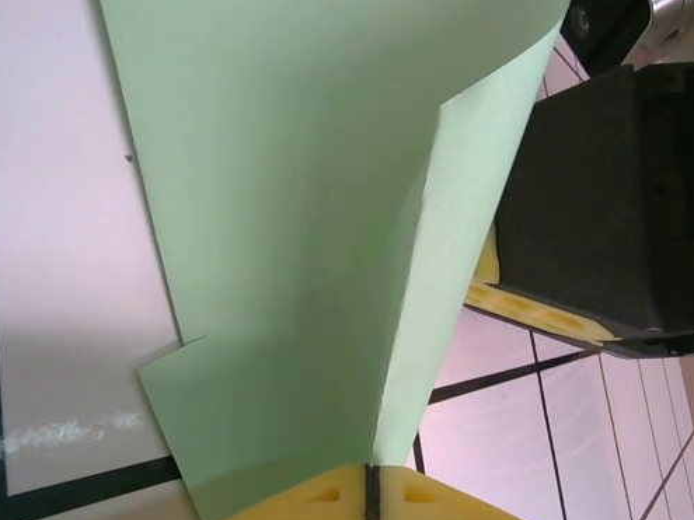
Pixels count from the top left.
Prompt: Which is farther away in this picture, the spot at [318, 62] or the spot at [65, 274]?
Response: spot at [318, 62]

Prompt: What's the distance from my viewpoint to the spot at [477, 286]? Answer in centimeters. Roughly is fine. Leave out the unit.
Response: 13

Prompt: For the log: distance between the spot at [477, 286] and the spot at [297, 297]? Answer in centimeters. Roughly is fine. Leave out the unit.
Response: 4

